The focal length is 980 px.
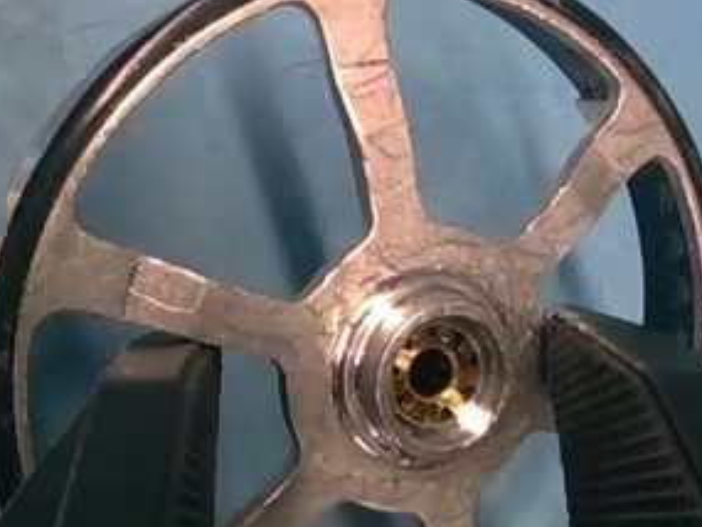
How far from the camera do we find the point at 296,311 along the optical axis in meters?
0.092

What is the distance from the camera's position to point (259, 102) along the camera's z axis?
5.38 inches

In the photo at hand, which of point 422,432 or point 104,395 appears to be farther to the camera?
point 422,432

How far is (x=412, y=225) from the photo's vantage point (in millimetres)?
96

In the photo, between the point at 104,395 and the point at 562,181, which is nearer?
the point at 104,395

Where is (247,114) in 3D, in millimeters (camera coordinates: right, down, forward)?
(-15, -21, 136)

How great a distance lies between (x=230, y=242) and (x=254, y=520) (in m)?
0.047

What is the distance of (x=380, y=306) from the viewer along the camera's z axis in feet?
0.310

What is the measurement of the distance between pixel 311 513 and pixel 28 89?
66 mm

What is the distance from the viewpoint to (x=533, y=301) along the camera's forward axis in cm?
10.1

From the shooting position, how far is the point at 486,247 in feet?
0.323

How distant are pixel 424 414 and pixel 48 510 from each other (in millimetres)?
43

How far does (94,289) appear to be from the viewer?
87 millimetres

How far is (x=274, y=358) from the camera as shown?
9.3 cm

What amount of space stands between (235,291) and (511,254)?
2.8cm

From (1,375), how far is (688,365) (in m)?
0.059

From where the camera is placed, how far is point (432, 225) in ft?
0.318

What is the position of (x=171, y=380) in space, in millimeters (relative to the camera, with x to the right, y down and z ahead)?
(-15, 9, 78)

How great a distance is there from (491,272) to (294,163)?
48 mm

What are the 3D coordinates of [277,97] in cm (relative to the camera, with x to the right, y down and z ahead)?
(-1.1, -2.4, 13.8)
